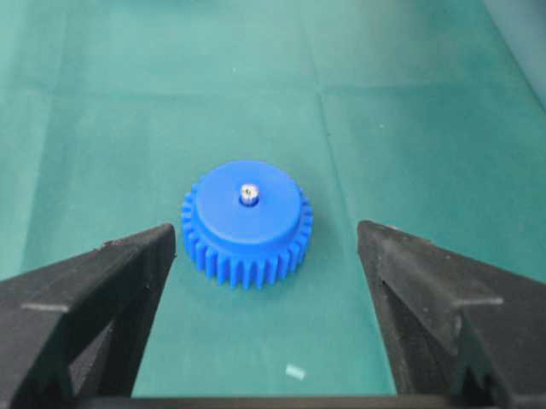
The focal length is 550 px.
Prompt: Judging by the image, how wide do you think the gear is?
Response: 8.8 centimetres

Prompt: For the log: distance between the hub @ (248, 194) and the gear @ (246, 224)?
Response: 2.1 centimetres

